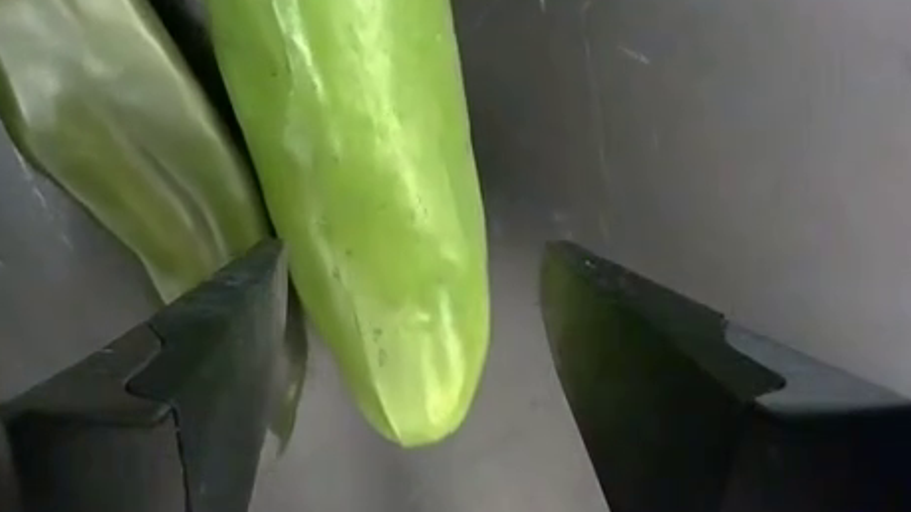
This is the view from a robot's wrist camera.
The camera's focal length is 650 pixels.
If the green pepper at x=76, y=110 is tapped gently on its right side as the camera sees it, so it shifts a bit, are the cucumber and the green pepper at x=76, y=110 further apart or closer together afterwards?
further apart
From the camera's view, would pushing the cucumber on its left side make it slide toward the green pepper at x=76, y=110?
no
